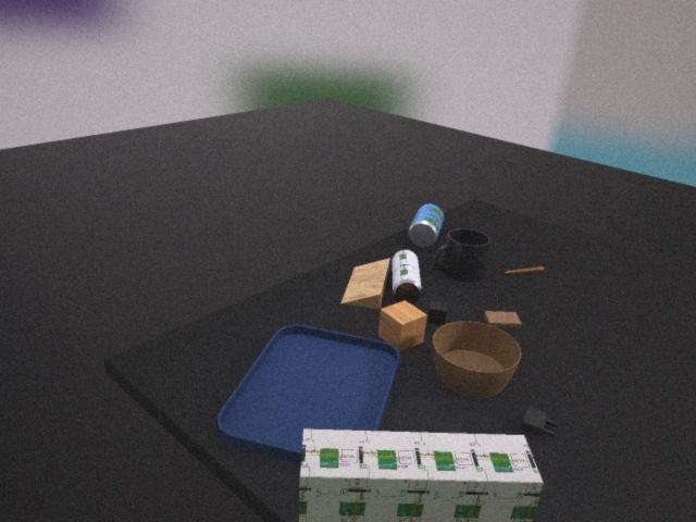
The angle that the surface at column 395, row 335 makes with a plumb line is 1°.
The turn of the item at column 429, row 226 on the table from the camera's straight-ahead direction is 14°.
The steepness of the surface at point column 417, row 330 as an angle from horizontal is 90°.
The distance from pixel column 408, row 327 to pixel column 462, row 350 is 0.100 metres.
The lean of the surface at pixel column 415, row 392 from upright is 90°.
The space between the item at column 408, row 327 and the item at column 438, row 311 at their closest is 0.047 metres.
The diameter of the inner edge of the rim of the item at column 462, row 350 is 0.130 metres.
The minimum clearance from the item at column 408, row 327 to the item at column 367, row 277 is 0.067 metres.
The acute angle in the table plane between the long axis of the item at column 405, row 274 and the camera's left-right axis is 87°.
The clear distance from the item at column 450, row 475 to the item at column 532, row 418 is 0.101 metres.
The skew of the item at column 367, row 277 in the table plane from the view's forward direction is 9°.
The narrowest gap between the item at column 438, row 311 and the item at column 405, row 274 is 0.032 metres.
